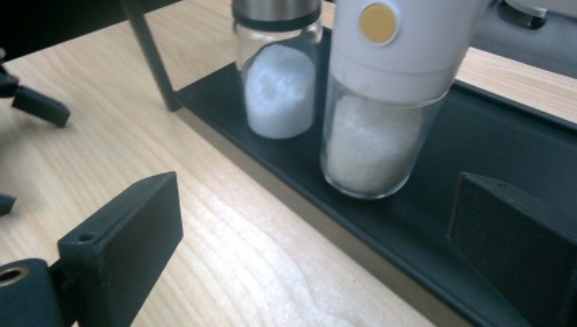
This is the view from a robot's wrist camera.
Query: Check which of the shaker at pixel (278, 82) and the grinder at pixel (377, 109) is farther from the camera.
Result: I'd go with the shaker.
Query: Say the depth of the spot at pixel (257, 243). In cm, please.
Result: It's about 16.6 cm away.
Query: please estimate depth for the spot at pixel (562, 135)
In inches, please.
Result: I'd say 8.7 in.
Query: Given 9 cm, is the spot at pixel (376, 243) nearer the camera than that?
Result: no
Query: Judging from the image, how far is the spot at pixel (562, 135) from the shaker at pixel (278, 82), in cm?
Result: 21.9 cm
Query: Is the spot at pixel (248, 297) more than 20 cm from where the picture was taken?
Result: no
